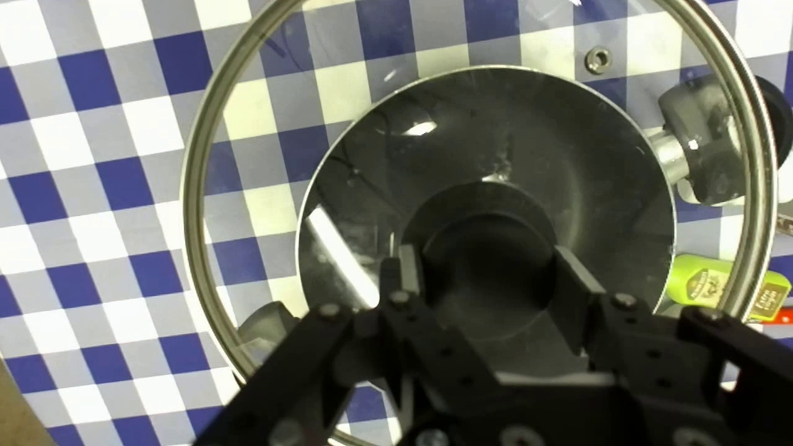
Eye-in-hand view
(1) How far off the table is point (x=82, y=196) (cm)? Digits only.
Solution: 0.0
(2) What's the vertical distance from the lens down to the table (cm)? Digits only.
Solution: 37.7
